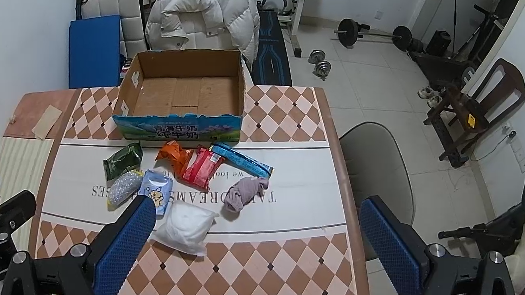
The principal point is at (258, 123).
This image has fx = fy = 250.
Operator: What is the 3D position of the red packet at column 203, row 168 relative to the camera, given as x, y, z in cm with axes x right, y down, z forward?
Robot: (-13.1, 10.0, 58.5)
